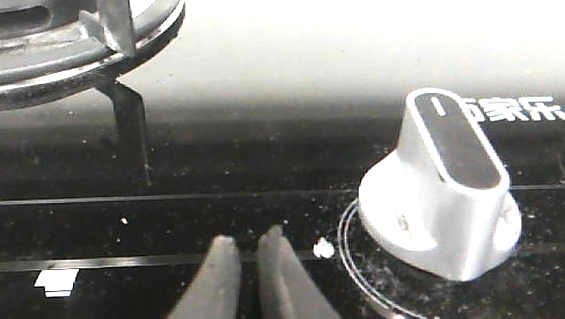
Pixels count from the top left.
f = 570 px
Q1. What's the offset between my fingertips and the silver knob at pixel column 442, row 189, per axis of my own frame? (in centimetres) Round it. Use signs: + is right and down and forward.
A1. +5, -1, +3

